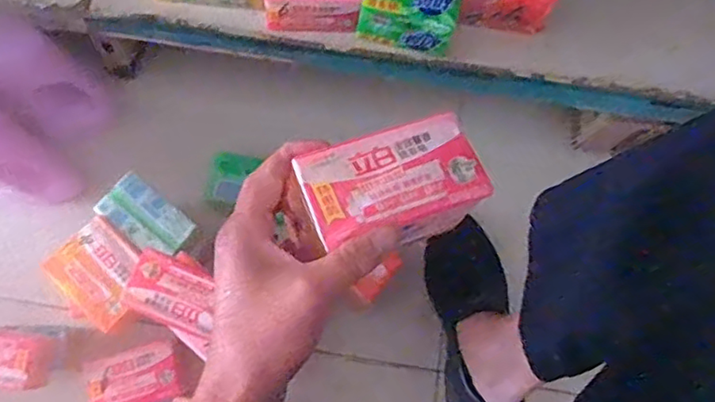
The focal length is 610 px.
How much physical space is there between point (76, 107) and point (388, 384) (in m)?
0.528

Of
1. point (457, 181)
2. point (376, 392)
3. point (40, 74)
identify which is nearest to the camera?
point (457, 181)

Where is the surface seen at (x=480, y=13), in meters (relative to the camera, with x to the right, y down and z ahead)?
(0.139, -0.216, 0.712)

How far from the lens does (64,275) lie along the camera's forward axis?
66.0cm

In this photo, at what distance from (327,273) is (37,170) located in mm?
540

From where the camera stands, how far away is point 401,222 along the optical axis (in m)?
0.350

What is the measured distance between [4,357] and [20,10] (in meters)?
0.389

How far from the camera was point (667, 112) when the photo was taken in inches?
28.72

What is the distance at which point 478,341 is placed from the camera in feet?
2.432

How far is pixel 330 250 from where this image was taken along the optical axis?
33.3 cm

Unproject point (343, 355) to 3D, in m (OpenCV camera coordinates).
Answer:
(-0.021, 0.197, 0.799)

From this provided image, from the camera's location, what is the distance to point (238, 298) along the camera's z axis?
0.321 meters

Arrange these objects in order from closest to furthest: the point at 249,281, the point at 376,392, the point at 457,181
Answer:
the point at 249,281
the point at 457,181
the point at 376,392

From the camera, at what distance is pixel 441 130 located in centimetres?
37.7

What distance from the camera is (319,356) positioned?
0.791m

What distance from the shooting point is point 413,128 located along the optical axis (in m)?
0.373

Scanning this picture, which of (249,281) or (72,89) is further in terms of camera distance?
(72,89)

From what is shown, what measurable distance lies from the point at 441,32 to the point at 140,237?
1.356 ft

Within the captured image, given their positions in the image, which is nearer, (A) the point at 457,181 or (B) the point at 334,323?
(A) the point at 457,181

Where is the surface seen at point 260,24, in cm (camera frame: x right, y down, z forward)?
(-11.6, -20.9, 70.6)

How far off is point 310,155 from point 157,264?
285 millimetres

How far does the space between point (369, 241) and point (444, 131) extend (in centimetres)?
8.8

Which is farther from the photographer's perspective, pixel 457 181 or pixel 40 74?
pixel 40 74
